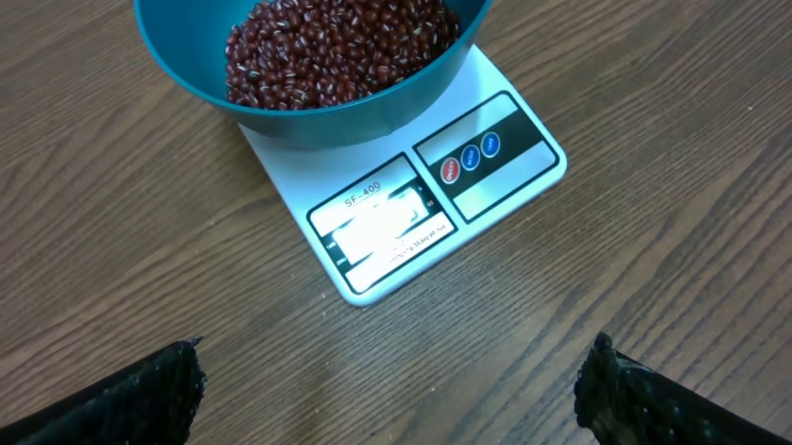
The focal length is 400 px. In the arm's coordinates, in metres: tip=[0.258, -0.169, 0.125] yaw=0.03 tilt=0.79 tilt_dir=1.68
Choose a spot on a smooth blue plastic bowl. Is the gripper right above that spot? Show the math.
Smooth blue plastic bowl: at (186, 25)
Where the gripper would land: (415, 364)
Gap right in the image: about -0.114 m
Gap up in the image: about 0.165 m
Image right, in the arm's axes = (cos(yaw), sin(yaw)) = (cos(0.03), sin(0.03)) = (1.000, 0.030)
Image up, in the arm's axes = (-sin(yaw), cos(yaw)) = (-0.030, 1.000)
Move = gap right * image right + gap up * image up = -0.114 * (1.000, 0.030) + 0.165 * (-0.030, 1.000) = (-0.119, 0.162) m
Target = tip + move = (0.258, -0.169) + (-0.119, 0.162) = (0.139, -0.007) m
Distance to move = sqrt((-0.119)^2 + 0.162^2) = 0.201 m
Lined up (within 0.02 m)? 0.201 >= 0.02, so no
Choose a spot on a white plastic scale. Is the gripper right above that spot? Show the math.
White plastic scale: at (391, 198)
Where the gripper would land: (415, 364)
Gap right in the image: about -0.011 m
Gap up in the image: about 0.089 m
Image right, in the arm's axes = (cos(yaw), sin(yaw)) = (cos(0.03), sin(0.03)) = (1.000, 0.030)
Image up, in the arm's axes = (-sin(yaw), cos(yaw)) = (-0.030, 1.000)
Move = gap right * image right + gap up * image up = -0.011 * (1.000, 0.030) + 0.089 * (-0.030, 1.000) = (-0.014, 0.089) m
Target = tip + move = (0.258, -0.169) + (-0.014, 0.089) = (0.244, -0.080) m
Distance to move = sqrt((-0.014)^2 + 0.089^2) = 0.090 m
Lined up (within 0.02 m)? 0.090 >= 0.02, so no
